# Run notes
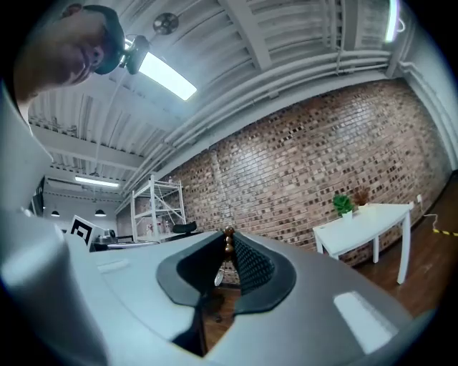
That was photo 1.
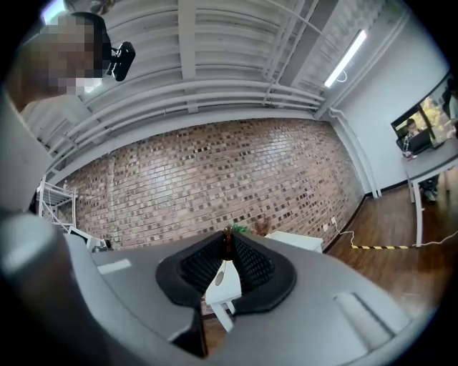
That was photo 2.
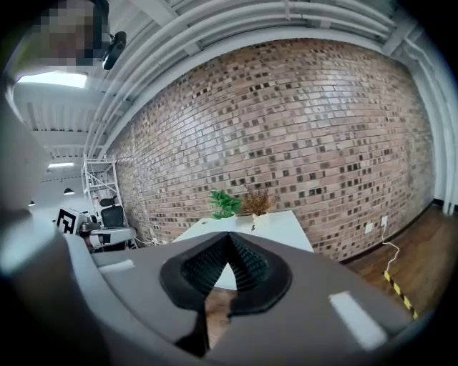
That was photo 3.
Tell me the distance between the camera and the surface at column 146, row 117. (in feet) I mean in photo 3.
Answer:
4 feet
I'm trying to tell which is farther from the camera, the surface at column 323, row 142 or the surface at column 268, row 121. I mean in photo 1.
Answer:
The surface at column 268, row 121
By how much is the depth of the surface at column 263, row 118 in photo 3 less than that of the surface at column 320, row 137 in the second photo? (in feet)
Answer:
4 feet
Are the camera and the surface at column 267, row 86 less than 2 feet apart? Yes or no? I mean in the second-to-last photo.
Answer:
No
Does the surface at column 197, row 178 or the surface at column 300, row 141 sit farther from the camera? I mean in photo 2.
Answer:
The surface at column 300, row 141
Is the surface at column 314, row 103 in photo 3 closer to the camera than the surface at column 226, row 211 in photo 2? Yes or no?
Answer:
Yes
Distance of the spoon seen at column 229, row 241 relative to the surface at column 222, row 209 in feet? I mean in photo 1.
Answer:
5 feet
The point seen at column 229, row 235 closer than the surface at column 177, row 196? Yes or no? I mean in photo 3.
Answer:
Yes
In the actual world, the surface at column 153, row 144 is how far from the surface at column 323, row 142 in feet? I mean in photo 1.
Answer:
10 feet
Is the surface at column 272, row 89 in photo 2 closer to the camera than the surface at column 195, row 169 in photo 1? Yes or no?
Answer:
Yes
